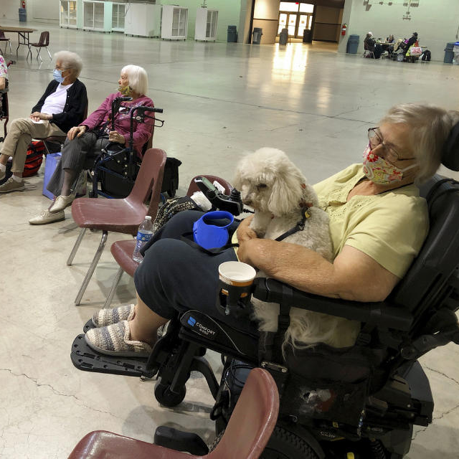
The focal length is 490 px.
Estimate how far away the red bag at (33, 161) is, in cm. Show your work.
Edges: (38, 140), (30, 177)
Physical span ~ 35.8 cm
Span in pixels = sqrt((38 - 30)**2 + (177 - 140)**2) = 38 px
Depth = focal length * physical span / span in pixels = 490 * 35.8 / 38 = 461.6 cm
